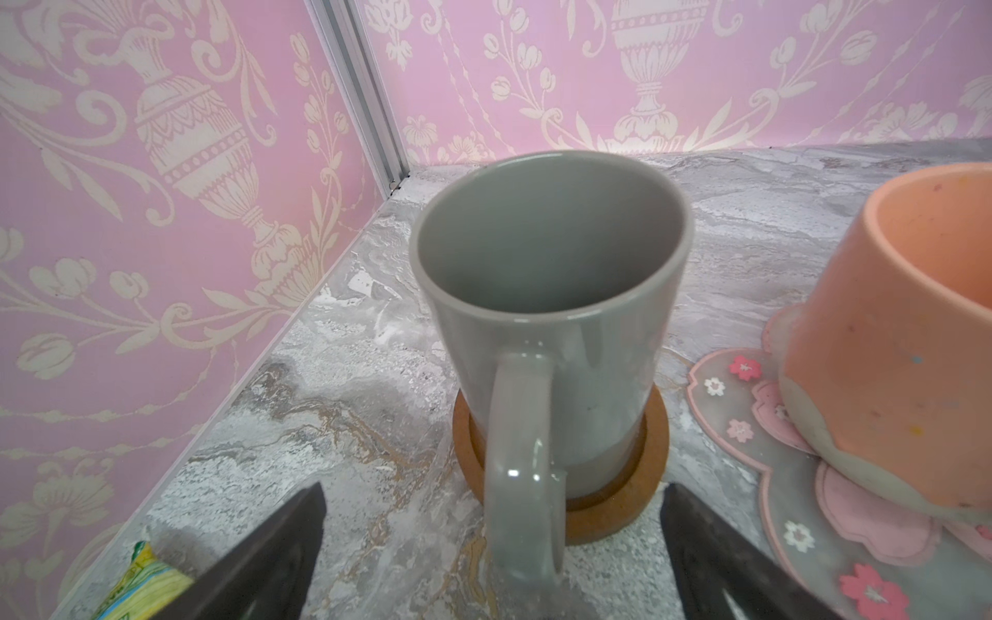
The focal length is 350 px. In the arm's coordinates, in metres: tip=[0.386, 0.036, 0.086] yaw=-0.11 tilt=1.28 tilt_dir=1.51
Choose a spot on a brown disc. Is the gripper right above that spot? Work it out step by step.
Brown disc: pixel (644, 483)
Going straight down, the gripper lands at: (492, 501)
Offset right in the image ≈ 0.058 m
Offset up in the image ≈ 0.025 m
Image right, in the arm's axes = (cos(yaw), sin(yaw)) = (cos(-0.11), sin(-0.11)) = (0.994, -0.110)
Image up, in the arm's axes = (-sin(yaw), cos(yaw)) = (0.110, 0.994)
Move = offset right × image right + offset up × image up = 0.058 × (0.994, -0.110) + 0.025 × (0.110, 0.994) = (0.060, 0.018) m
New position = tip + move = (0.386, 0.036) + (0.060, 0.018) = (0.446, 0.054) m
Length of the move = √(0.060² + 0.018²) = 0.063 m
Lined up (within 0.02 m)? 0.063 ≥ 0.02, so no
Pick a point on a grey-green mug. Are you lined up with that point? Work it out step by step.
Grey-green mug: pixel (553, 322)
Going straight down, the gripper lands at: (492, 501)
Offset right in the image ≈ 0.020 m
Offset up in the image ≈ 0.017 m
Image right, in the arm's axes = (cos(yaw), sin(yaw)) = (cos(-0.11), sin(-0.11)) = (0.994, -0.110)
Image up, in the arm's axes = (-sin(yaw), cos(yaw)) = (0.110, 0.994)
Move = offset right × image right + offset up × image up = 0.020 × (0.994, -0.110) + 0.017 × (0.110, 0.994) = (0.022, 0.015) m
New position = tip + move = (0.386, 0.036) + (0.022, 0.015) = (0.408, 0.051) m
Length of the move = √(0.022² + 0.015²) = 0.027 m
Lined up (within 0.02 m)? 0.027 ≥ 0.02, so no
